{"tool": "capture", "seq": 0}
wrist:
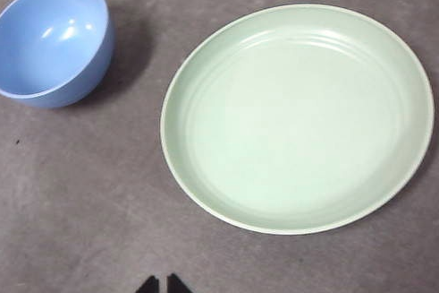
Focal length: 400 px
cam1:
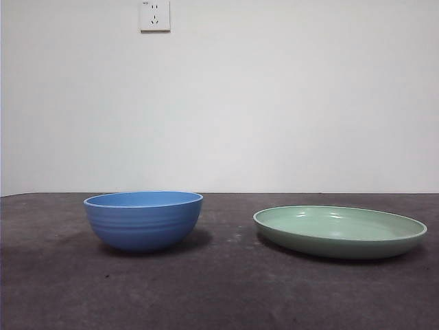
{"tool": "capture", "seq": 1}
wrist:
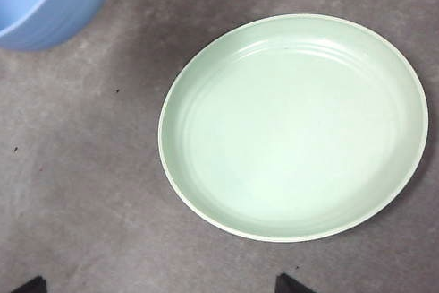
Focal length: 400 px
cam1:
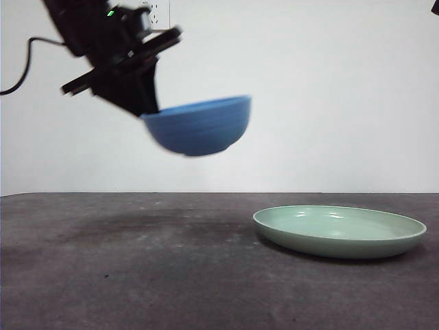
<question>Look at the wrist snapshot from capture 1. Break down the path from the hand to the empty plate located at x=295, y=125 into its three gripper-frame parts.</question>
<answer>Right: 111 millimetres, up: 2 millimetres and forward: 227 millimetres</answer>
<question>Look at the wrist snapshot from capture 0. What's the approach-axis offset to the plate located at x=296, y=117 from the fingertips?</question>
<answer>Roughly 229 millimetres</answer>
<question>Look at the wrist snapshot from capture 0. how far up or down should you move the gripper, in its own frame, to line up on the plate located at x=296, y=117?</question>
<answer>Up: 9 millimetres</answer>
